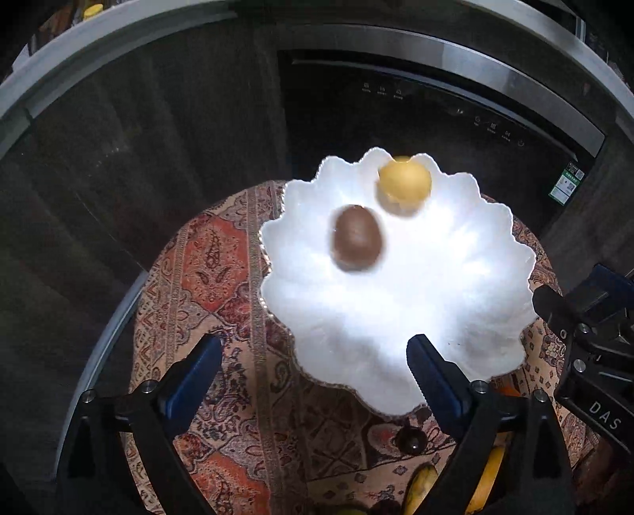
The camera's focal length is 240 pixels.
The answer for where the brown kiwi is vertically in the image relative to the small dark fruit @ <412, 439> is up.
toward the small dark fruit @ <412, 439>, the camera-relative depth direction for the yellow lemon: closer
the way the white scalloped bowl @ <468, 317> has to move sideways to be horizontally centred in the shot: left.
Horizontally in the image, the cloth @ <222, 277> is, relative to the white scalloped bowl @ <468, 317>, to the left.
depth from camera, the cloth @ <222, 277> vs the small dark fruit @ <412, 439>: farther
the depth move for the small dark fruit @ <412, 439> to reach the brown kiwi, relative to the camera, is farther
